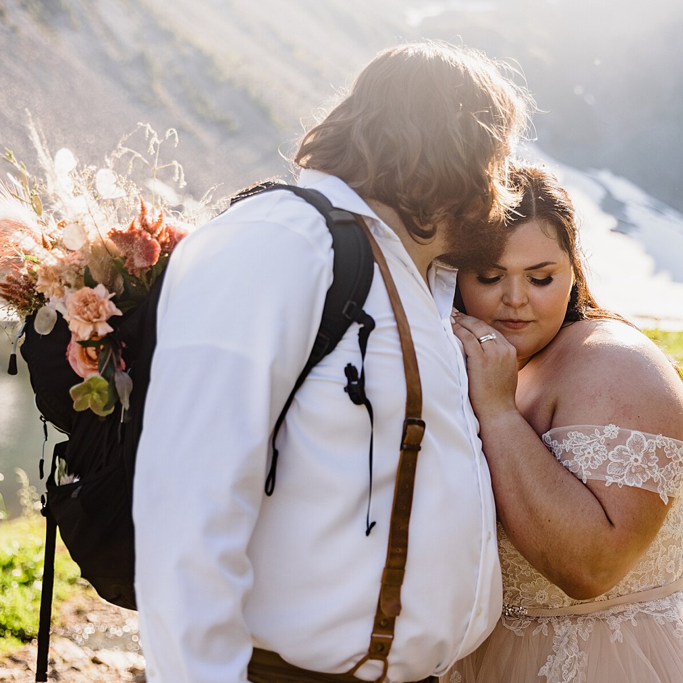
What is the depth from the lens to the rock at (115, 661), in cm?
394.7
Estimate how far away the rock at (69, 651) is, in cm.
395.7
